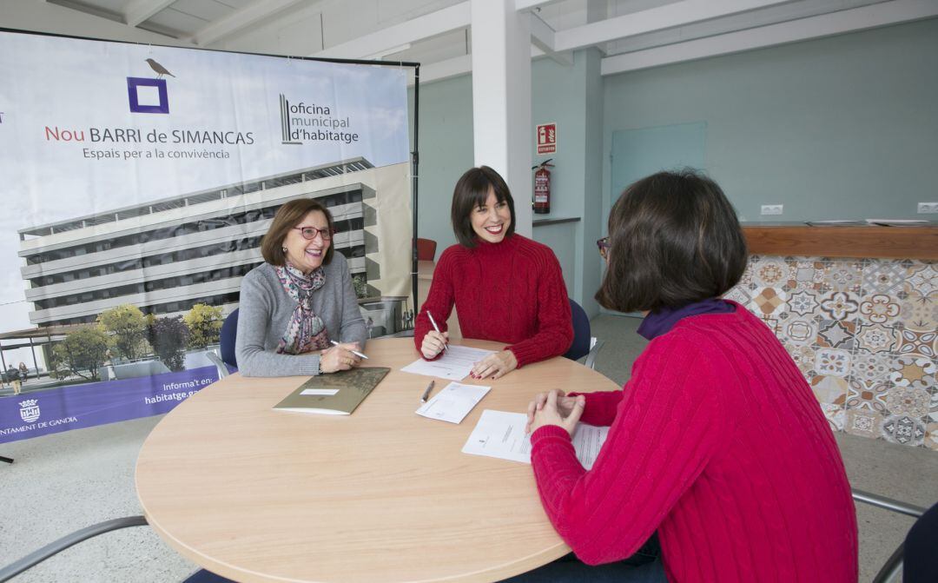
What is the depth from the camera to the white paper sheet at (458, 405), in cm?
124.3
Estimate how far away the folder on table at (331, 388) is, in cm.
135.3
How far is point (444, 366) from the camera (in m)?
1.57
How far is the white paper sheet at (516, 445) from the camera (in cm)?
104.2
